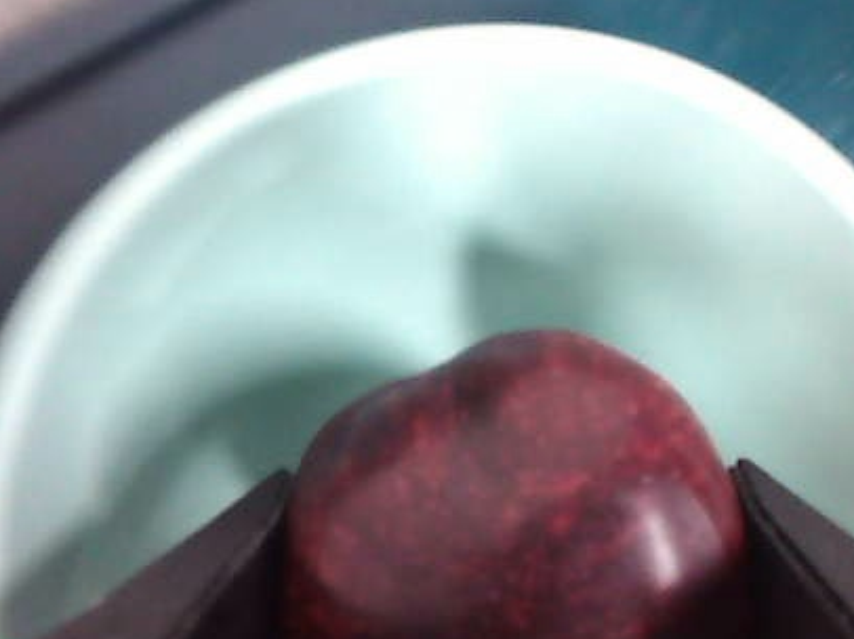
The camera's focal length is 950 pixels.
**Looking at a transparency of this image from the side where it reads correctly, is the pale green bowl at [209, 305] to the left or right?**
Left.

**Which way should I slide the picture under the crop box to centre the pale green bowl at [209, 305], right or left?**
Right.

